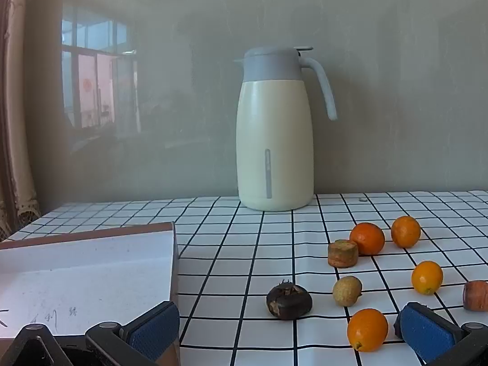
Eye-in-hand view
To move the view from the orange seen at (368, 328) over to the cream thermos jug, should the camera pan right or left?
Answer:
Left.
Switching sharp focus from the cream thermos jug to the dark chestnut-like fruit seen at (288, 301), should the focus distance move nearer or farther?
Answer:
Nearer.
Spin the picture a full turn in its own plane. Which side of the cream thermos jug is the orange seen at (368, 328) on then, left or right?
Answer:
Right.
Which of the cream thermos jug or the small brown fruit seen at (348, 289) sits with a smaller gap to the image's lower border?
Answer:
The small brown fruit.
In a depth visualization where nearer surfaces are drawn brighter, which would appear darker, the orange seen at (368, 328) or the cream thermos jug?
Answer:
The cream thermos jug.
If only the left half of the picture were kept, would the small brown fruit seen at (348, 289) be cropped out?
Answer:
Yes.
